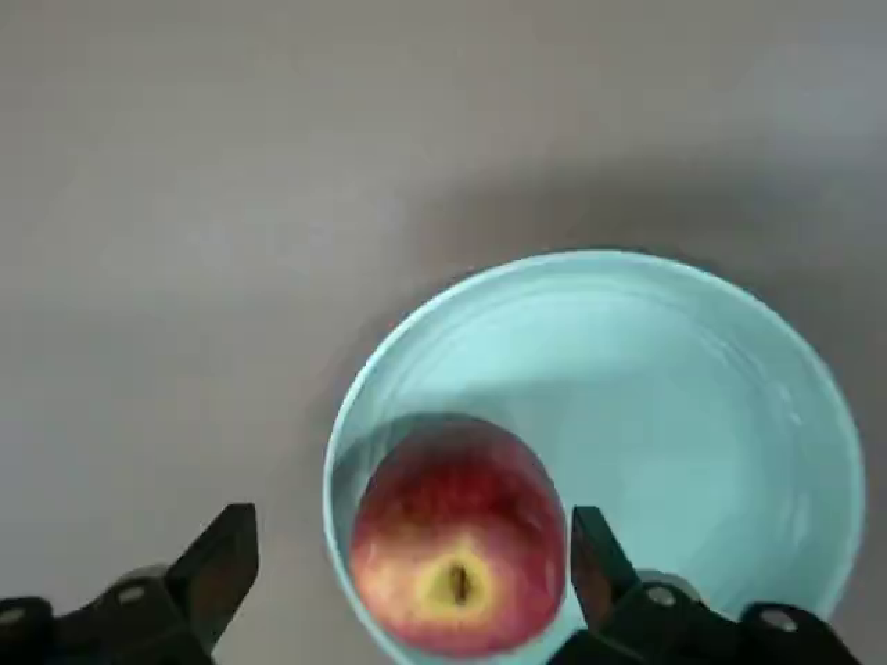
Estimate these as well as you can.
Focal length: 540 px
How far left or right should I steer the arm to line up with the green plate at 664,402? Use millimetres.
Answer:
96 right
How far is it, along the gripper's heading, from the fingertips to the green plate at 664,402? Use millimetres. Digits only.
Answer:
66
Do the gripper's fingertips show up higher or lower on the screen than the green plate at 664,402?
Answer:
lower
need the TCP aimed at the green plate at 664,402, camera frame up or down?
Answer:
up
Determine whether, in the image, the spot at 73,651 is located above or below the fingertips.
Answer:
below
